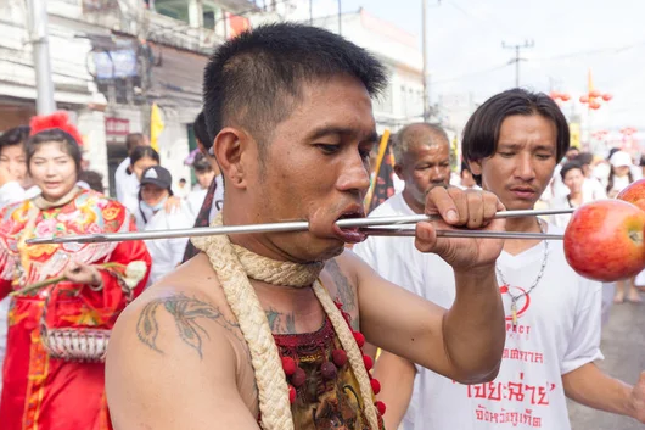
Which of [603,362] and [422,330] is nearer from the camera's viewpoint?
[422,330]

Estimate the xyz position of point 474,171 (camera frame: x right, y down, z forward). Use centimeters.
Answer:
(72, -21, 277)

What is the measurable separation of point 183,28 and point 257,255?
2370cm

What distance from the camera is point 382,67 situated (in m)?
1.64

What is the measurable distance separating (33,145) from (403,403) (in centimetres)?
278

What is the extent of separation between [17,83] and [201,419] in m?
16.9

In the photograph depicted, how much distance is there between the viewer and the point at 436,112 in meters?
39.8

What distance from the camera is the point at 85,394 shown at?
336 centimetres

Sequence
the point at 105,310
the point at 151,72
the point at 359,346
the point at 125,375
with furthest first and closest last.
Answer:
the point at 151,72 → the point at 105,310 → the point at 359,346 → the point at 125,375

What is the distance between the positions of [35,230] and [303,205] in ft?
8.94

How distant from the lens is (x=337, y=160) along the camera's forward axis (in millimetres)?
1412

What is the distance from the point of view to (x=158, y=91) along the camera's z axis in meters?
21.2

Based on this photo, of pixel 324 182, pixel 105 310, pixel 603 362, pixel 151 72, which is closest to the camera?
pixel 324 182

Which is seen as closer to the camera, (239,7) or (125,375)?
(125,375)

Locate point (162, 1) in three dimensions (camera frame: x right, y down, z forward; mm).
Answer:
(-6512, -8674, 23723)

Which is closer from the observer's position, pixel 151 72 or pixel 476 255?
pixel 476 255

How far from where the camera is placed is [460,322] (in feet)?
5.55

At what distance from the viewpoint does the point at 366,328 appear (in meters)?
1.94

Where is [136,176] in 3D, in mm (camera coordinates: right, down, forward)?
(-2401, -506, 7596)

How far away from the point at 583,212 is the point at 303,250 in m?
0.65

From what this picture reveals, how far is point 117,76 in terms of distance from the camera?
18.8 metres

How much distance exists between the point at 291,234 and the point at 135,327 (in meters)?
0.43

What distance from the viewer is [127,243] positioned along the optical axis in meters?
3.63
